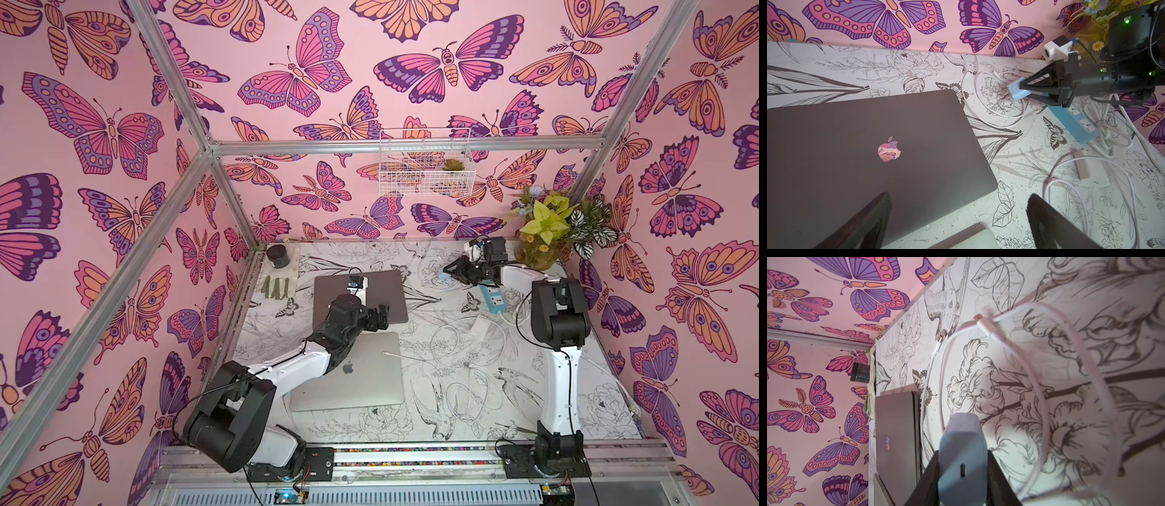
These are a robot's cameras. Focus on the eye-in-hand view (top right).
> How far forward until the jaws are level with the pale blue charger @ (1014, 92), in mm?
Around 261mm
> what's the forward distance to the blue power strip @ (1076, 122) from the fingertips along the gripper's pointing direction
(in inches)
Around 9.7in
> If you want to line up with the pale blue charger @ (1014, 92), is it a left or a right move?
Right
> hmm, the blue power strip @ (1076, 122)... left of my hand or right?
Right
